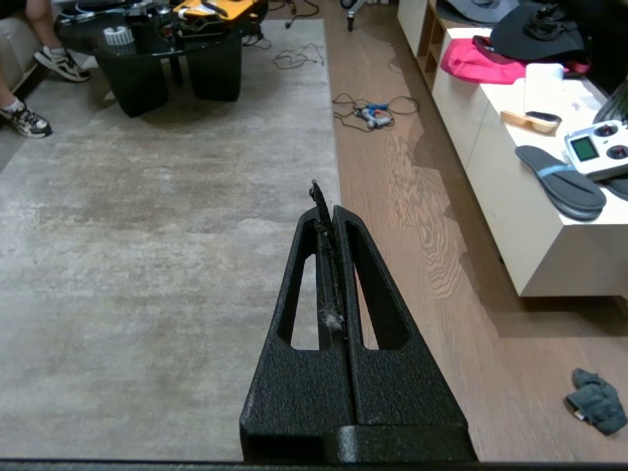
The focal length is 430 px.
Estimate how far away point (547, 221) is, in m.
1.06
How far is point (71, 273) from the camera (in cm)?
142.8
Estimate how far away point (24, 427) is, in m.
1.10
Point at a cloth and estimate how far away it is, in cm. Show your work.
Location: (596, 400)
Endpoints: (583, 420), (610, 383)
Size in pixels = √((610 - 583)² + (420 - 383)²) = 46 px
Actual size ≈ 11.7 cm
Depth = focal length · actual size / size in pixels = 430 · 11.7 / 46 = 109.4 cm
